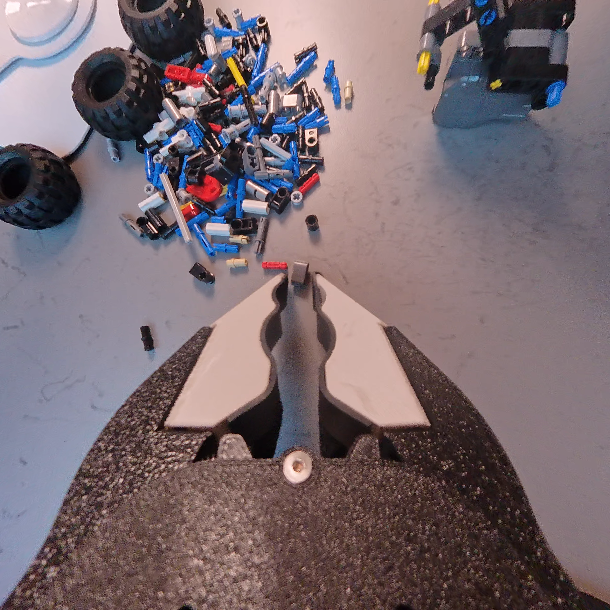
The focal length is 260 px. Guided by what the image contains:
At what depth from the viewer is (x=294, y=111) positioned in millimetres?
171

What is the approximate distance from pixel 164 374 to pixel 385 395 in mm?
65

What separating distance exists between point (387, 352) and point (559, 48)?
0.535 feet

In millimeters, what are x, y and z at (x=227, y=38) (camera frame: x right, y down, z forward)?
(-53, -186, 179)

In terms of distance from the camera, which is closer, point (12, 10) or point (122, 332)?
point (122, 332)

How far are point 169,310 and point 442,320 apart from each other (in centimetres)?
16.8

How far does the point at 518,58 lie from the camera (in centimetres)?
11.5

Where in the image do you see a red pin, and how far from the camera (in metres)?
(273, 264), 0.159 metres

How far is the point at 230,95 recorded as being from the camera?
0.18 metres

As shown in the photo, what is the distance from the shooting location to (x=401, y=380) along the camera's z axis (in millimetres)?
76

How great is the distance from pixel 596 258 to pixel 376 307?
0.12 m

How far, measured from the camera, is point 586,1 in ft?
0.50

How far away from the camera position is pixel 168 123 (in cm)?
17.8

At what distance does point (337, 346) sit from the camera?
0.288ft

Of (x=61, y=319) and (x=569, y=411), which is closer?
(x=569, y=411)

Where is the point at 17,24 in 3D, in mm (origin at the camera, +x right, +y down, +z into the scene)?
(-224, -219, 202)

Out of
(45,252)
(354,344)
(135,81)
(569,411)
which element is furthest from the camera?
(45,252)

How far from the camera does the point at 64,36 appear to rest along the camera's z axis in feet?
0.65
